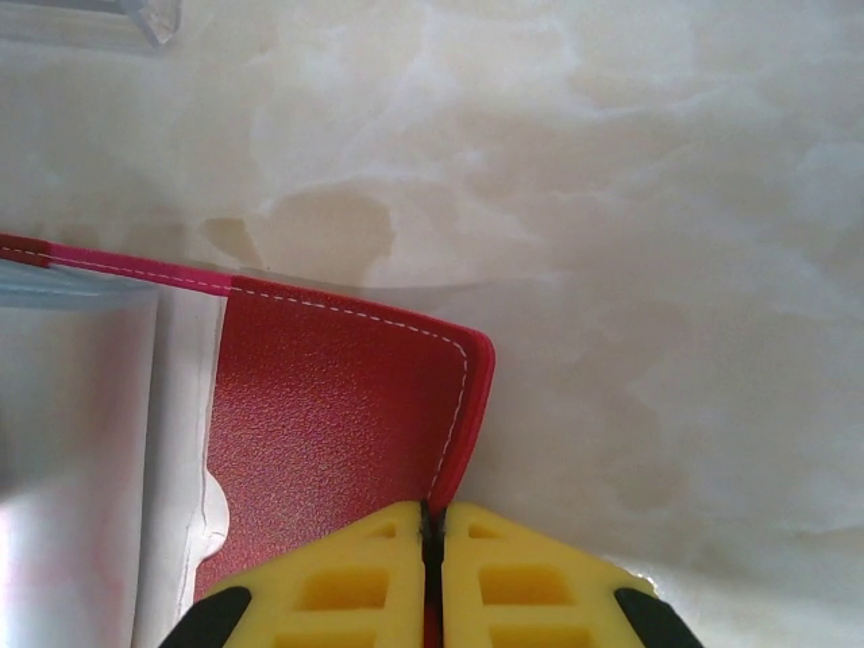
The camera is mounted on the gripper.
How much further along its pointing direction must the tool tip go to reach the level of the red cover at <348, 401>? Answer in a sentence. Along the tool axis, the red cover at <348, 401> sits beyond the tool tip by 20 millimetres.
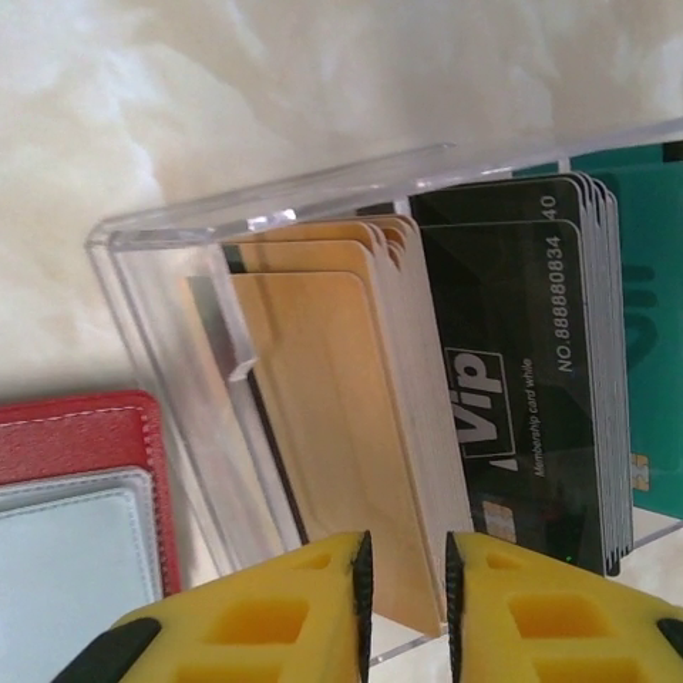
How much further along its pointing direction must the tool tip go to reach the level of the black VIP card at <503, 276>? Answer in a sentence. Along the tool axis, the black VIP card at <503, 276> sits beyond the tool tip by 36 millimetres.
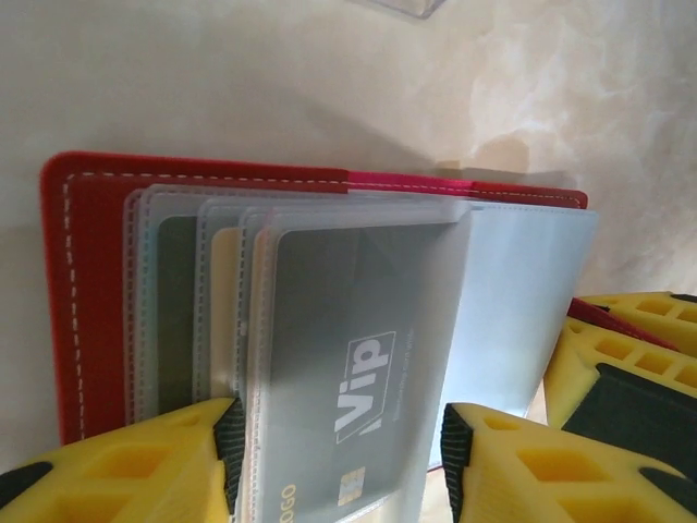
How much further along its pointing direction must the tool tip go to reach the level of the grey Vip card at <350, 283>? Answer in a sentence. Along the tool axis, the grey Vip card at <350, 283> sits beyond the tool tip by 12 millimetres.
